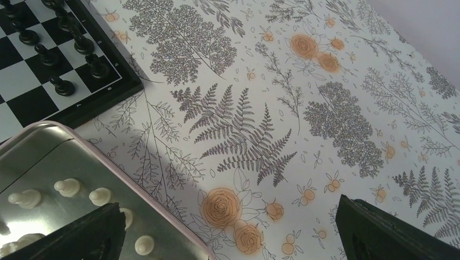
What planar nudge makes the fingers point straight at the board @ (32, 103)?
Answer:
7.4 inches to the left; 0.2 inches up
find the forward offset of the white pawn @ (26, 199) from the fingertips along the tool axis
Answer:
2.9 inches
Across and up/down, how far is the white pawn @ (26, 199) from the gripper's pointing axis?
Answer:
6.9 inches to the left; 2.4 inches down
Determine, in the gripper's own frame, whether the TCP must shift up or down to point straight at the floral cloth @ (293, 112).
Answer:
down
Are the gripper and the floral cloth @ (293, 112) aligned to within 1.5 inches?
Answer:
no
